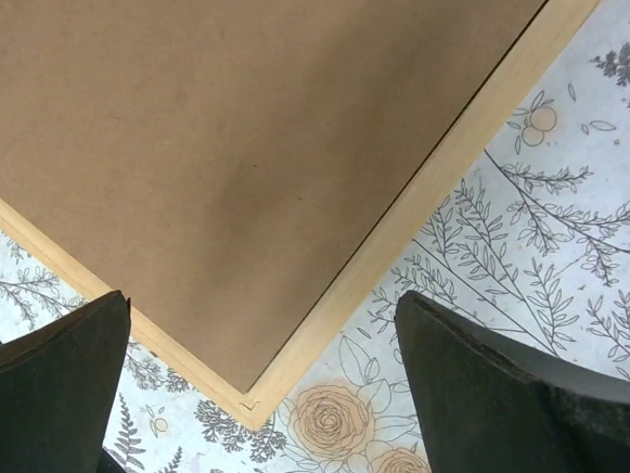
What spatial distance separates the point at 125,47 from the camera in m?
0.205

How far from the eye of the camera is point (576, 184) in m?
0.203

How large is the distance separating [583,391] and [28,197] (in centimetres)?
23.6

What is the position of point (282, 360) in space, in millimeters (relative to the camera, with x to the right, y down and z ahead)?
(-15, 56, 212)

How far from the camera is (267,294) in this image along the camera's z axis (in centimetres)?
21.0

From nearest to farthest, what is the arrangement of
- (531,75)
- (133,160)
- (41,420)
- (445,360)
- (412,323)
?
(41,420), (445,360), (412,323), (531,75), (133,160)

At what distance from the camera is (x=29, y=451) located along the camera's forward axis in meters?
0.079

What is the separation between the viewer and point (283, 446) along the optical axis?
23.3 cm

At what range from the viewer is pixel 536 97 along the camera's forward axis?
0.201 m

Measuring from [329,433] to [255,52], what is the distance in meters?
0.180

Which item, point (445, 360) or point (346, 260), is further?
point (346, 260)

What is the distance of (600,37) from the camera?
0.196 metres

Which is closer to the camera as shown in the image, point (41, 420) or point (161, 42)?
point (41, 420)

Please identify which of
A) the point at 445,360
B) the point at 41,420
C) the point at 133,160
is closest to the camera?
the point at 41,420

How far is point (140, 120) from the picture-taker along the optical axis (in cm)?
20.8

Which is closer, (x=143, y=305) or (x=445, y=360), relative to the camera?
(x=445, y=360)

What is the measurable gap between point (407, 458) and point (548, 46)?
0.186 metres

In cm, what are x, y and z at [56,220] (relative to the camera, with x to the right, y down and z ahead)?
(-12.7, -0.8, 21.7)

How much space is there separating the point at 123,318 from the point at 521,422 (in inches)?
4.16

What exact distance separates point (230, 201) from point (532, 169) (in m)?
0.128

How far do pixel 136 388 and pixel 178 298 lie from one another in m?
0.066

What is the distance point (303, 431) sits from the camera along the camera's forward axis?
23.1cm

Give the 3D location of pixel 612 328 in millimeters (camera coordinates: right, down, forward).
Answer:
(123, 38, 208)
